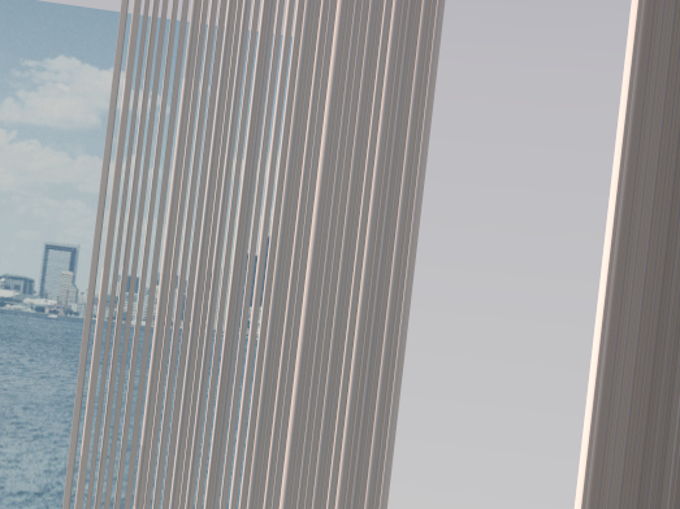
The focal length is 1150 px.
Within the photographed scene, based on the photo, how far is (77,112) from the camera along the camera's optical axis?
106 ft

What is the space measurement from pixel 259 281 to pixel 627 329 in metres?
1.67

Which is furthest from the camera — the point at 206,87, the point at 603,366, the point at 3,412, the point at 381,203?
the point at 3,412

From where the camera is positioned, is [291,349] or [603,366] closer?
[291,349]

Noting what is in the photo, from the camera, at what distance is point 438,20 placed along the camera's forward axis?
3.64 meters

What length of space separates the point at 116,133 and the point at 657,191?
29.2 metres

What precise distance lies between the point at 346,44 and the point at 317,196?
0.45 meters

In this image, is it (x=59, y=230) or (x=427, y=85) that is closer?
(x=427, y=85)

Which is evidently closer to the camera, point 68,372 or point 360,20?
point 360,20

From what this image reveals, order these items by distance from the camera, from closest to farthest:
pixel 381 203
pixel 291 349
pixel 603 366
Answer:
pixel 291 349 → pixel 381 203 → pixel 603 366

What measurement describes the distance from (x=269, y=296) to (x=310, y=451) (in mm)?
476

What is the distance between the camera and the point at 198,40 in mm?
3124

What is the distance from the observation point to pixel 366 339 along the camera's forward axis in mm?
3467

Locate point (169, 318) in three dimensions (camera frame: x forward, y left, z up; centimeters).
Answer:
(302, 45, -17)

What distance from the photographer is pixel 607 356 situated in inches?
165

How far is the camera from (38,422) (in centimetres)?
3152

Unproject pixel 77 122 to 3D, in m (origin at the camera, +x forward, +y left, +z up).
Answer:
(32.24, 7.38, 3.71)

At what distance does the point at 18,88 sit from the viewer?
105ft

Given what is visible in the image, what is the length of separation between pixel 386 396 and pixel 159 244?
944 millimetres

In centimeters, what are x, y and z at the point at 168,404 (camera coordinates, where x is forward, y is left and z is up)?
(302, 46, -40)

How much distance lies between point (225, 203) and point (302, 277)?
336 mm

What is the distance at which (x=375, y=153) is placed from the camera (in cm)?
347

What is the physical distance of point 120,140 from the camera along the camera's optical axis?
293 cm
